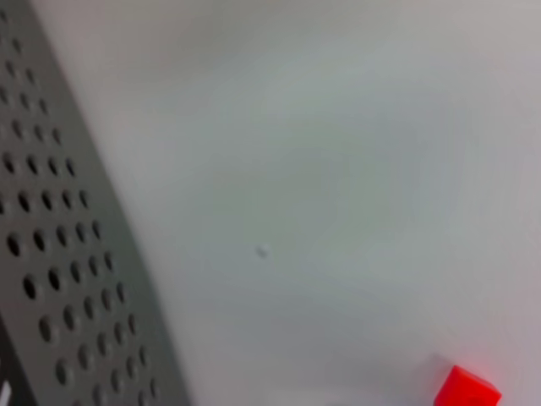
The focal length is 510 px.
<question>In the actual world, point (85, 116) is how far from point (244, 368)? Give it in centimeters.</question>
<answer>About 11.0 cm</answer>
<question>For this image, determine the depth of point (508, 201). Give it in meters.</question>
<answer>About 0.179 m</answer>
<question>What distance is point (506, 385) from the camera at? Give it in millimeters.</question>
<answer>About 182 mm</answer>
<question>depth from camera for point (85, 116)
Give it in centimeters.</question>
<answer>About 19.2 cm</answer>
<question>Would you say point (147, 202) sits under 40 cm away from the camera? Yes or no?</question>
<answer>Yes</answer>
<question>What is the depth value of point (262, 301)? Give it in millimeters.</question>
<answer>About 190 mm</answer>
